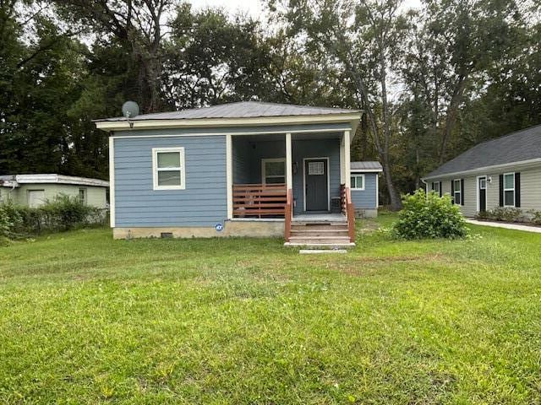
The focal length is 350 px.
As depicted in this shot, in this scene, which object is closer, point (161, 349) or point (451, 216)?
point (161, 349)

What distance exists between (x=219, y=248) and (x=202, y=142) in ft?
10.2

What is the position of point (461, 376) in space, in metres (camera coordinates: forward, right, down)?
(2.27, 1.25, 1.14)

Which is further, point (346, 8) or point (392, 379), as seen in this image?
point (346, 8)

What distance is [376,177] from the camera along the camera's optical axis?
1777 centimetres

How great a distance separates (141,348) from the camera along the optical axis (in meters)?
2.67

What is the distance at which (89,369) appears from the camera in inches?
96.3

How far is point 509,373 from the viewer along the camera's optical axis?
2.31m

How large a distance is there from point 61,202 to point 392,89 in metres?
21.5

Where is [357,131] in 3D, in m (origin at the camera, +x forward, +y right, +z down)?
(27.52, 6.94, -5.66)

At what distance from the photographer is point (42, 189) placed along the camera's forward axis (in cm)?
1479

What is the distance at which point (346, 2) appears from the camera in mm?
21859

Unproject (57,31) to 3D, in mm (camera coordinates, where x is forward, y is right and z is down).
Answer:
(21547, -13199, -10627)

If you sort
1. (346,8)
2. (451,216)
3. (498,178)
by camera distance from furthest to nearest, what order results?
(346,8) > (498,178) > (451,216)

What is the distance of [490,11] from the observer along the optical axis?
2050cm

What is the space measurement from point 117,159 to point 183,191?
6.48 feet

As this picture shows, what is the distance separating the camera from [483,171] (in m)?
14.7

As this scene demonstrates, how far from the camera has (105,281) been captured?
15.3ft

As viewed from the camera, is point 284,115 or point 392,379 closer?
point 392,379

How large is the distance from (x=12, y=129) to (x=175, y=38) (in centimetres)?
1101

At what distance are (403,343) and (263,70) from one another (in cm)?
2397

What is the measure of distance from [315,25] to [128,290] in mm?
22428

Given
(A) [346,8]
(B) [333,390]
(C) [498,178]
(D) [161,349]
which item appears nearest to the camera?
(B) [333,390]
